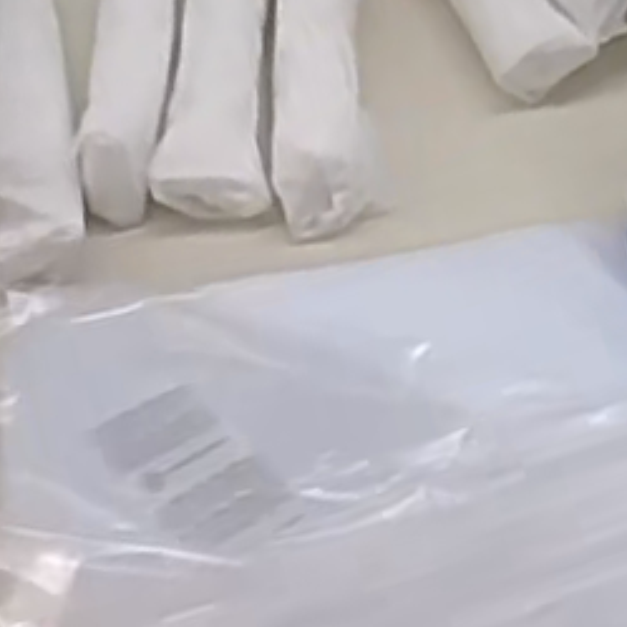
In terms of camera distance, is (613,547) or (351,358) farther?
(351,358)

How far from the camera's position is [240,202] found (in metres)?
0.731

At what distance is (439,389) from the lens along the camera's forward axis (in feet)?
1.997

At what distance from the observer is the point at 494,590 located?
504mm

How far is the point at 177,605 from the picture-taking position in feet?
1.624

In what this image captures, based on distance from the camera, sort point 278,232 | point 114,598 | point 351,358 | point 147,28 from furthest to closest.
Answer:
point 147,28 → point 278,232 → point 351,358 → point 114,598

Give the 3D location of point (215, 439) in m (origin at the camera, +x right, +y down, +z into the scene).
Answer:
(-0.040, 0.052, 0.594)

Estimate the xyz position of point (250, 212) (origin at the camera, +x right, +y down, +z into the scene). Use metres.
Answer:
(-0.032, -0.051, 0.732)

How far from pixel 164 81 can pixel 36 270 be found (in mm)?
139

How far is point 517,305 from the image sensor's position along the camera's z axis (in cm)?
64.2

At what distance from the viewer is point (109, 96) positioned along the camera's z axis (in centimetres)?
76.8

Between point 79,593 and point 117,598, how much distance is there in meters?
0.014

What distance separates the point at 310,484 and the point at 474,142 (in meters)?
0.273

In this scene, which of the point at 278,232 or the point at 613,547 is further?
the point at 278,232

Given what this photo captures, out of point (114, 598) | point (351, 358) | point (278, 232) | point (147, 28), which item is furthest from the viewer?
point (147, 28)

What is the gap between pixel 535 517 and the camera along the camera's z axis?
0.509 metres

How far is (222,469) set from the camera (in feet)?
1.921

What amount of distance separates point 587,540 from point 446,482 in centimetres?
5.4

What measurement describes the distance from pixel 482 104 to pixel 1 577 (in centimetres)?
41.3

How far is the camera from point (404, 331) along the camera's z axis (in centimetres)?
64.0

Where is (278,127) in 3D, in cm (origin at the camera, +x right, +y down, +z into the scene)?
(-1.8, -9.6, 74.7)

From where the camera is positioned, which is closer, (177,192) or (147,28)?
(177,192)

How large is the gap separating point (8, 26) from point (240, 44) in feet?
0.435
